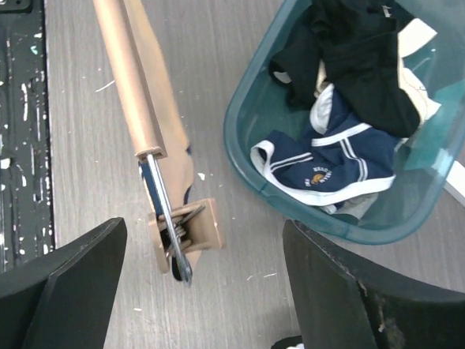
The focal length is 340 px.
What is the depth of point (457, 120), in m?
0.39
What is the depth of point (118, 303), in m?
0.42
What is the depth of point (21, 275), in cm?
8.5
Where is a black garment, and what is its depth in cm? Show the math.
Location: (354, 31)
Endpoints: (270, 64), (397, 64)
Span in pixels = 397 − 270 = 127 px
Actual span ≈ 14.7 cm
Distance from the camera = focal length × actual span ÷ span in pixels = 340 × 14.7 ÷ 127 = 39.4 cm
